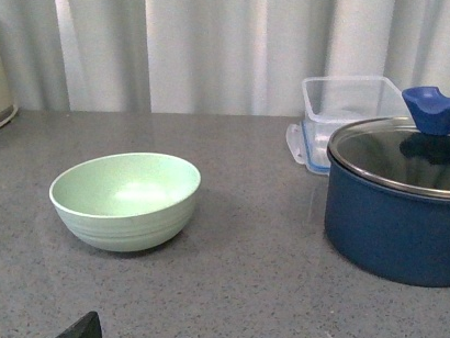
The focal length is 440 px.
From the camera's view, which way would the blue knob have to be slid to move it away from the gripper, left or right?
right

If this photo were cut into a left photo and a right photo, which one, left or right, would the blue knob mostly fit into?
right

If the robot kept only the right half of the image, would the green bowl near 127,201 still be visible?
no

